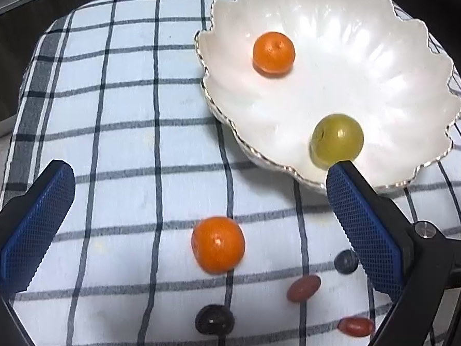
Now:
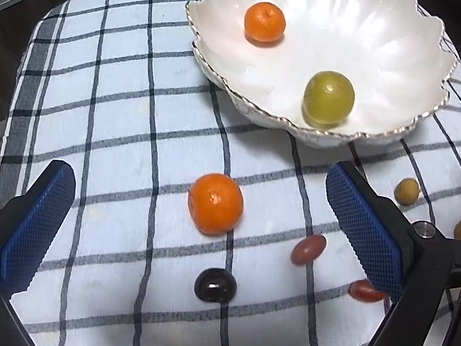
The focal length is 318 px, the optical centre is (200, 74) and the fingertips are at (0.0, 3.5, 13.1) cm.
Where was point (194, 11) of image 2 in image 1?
[203, 42]
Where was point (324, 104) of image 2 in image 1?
[334, 149]
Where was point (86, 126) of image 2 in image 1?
[90, 156]
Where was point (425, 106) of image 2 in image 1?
[428, 153]
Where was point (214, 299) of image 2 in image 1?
[213, 332]
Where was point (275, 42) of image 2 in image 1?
[283, 73]
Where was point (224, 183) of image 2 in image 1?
[227, 227]
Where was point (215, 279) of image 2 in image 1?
[215, 315]
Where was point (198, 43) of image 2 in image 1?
[206, 80]
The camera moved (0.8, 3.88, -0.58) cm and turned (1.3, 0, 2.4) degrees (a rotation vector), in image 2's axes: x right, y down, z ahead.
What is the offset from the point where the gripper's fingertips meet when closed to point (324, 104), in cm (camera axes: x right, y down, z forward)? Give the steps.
In image 1: (334, 149)
Lens distortion: too large to triangulate
Depth ≈ 25.3 cm
Right of the camera ≈ 10.5 cm
Down from the camera ≈ 2.5 cm
Offset = (right, down, depth) − fingertips = (10.5, 2.5, 25.3) − (0.0, 3.5, 13.1) = (10.5, -1.0, 12.2) cm
If I closed now, would that point be between the fingertips? no
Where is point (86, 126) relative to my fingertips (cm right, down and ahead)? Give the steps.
In image 1: (90, 156)
Lens distortion: too large to triangulate
Depth ≈ 28.9 cm
Right of the camera ≈ -11.0 cm
Down from the camera ≈ 5.0 cm
Offset = (right, down, depth) − fingertips = (-11.0, 5.0, 28.9) − (0.0, 3.5, 13.1) = (-11.0, 1.5, 15.8) cm
If I closed now, would that point be between the fingertips? no
